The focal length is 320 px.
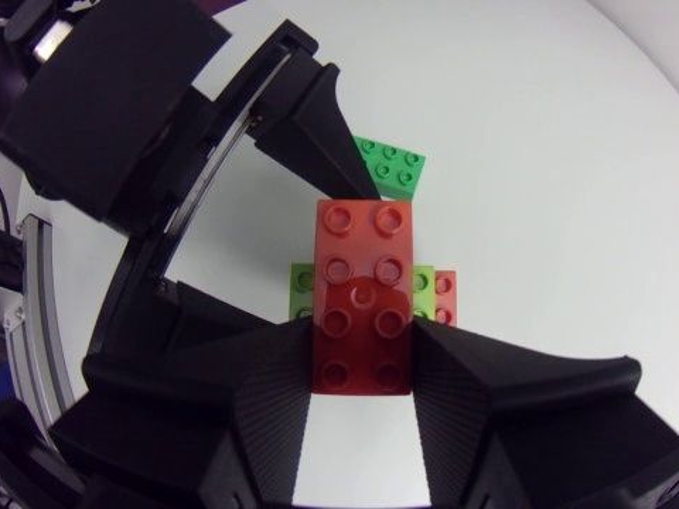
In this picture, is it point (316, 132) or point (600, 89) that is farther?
point (600, 89)

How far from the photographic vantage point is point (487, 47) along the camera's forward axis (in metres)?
0.265

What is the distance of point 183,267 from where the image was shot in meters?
0.230

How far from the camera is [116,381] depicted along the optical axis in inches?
1.52

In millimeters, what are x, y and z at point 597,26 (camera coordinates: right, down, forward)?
(388, -349, 274)

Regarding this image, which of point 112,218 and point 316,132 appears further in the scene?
point 316,132

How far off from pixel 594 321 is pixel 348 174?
8.36 inches

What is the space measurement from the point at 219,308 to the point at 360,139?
16.3 cm

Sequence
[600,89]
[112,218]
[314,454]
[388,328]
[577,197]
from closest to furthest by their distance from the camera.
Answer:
[112,218], [388,328], [314,454], [577,197], [600,89]

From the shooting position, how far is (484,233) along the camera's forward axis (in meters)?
0.212

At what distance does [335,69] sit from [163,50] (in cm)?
8.6

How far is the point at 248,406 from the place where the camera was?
0.147ft

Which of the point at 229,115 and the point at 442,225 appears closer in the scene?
the point at 229,115

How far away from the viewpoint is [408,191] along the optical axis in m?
0.204

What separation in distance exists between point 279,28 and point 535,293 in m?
0.222

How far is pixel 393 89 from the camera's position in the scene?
0.838ft

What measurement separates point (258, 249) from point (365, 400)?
0.417ft

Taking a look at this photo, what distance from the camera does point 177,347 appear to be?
0.093 meters

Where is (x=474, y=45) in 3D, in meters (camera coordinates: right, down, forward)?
(0.139, -0.221, 0.266)

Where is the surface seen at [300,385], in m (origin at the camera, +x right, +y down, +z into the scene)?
(-0.011, 0.035, 0.080)

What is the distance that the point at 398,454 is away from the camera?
0.178 meters

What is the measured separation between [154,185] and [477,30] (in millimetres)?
367

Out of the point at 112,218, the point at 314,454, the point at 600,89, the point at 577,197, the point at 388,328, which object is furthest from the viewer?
the point at 600,89
